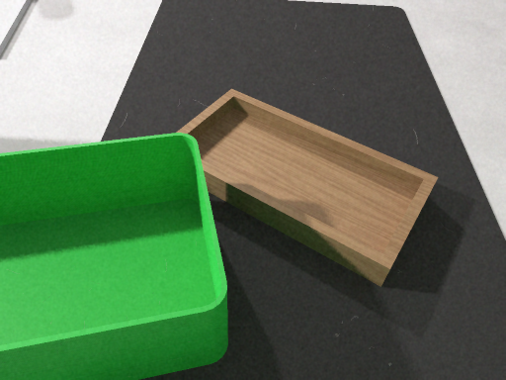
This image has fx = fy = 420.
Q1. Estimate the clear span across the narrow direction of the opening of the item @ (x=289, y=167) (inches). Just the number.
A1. 2.5

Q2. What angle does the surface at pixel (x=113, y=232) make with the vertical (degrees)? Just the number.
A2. 90

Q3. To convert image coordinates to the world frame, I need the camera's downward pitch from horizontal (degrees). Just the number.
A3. 48

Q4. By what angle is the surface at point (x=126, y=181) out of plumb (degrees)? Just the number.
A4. 0

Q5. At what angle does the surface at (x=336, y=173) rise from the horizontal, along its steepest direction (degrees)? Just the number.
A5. 0

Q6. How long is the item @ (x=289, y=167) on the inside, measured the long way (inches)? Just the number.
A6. 5.5

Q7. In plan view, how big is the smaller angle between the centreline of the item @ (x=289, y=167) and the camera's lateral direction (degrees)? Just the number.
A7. 34

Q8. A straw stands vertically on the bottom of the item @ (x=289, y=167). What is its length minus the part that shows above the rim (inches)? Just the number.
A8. 0.4

